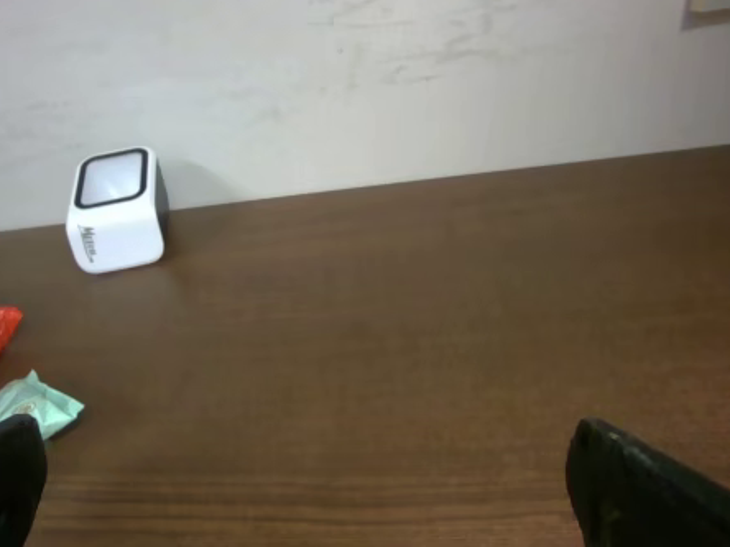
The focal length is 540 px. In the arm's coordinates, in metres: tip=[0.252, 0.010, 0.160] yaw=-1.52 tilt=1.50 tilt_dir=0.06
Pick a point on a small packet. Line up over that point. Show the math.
Small packet: pixel (28, 396)
Where the gripper would land: below the image
Gap right in the image ≈ -0.196 m
Gap up in the image ≈ 0.179 m
Image right, in the arm's axes = (cos(yaw), sin(yaw)) = (cos(-1.52), sin(-1.52)) = (0.051, -0.999)
Image up, in the arm's axes = (-sin(yaw), cos(yaw)) = (0.999, 0.051)
Move = gap right * image right + gap up * image up = -0.196 * (0.051, -0.999) + 0.179 * (0.999, 0.051) = (0.169, 0.205) m
Target = tip + move = (0.252, 0.010) + (0.169, 0.205) = (0.421, 0.215) m
Distance to move = sqrt(0.169^2 + 0.205^2) = 0.266 m
Lined up before moving (within 0.02 m)? 0.266 >= 0.02, so no
